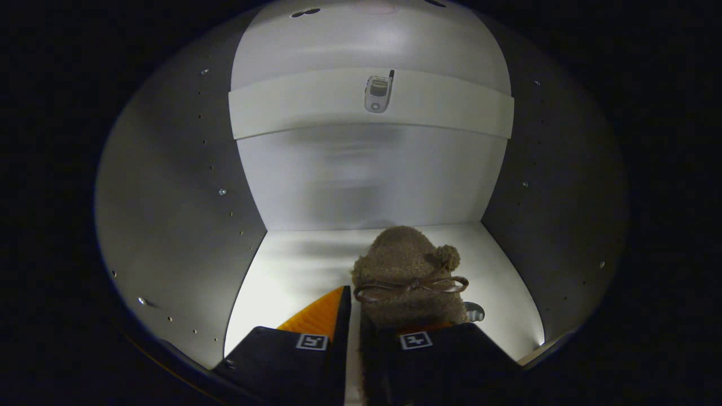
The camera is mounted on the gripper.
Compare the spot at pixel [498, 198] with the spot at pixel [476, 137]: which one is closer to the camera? spot at pixel [476, 137]
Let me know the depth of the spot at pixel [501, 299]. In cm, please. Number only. 14.1
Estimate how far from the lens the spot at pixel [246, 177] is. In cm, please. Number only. 20.0
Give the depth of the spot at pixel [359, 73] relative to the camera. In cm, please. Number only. 12.8
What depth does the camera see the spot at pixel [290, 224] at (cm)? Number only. 24.7
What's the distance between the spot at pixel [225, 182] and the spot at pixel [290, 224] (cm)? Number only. 11.6
